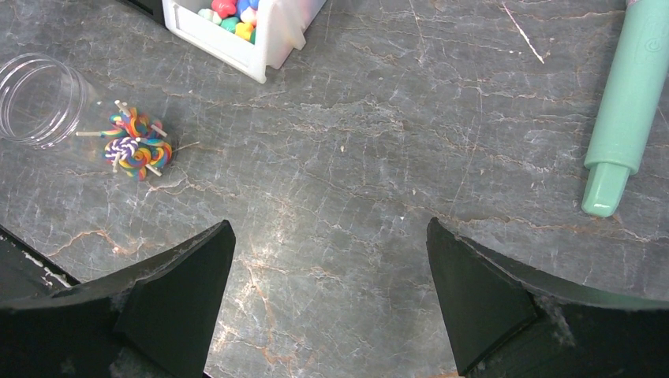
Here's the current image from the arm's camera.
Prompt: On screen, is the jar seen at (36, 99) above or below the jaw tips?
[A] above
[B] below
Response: [A] above

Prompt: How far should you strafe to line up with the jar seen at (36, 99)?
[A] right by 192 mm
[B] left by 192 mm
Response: [B] left by 192 mm

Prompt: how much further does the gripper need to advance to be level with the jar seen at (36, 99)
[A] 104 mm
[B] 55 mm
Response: [A] 104 mm

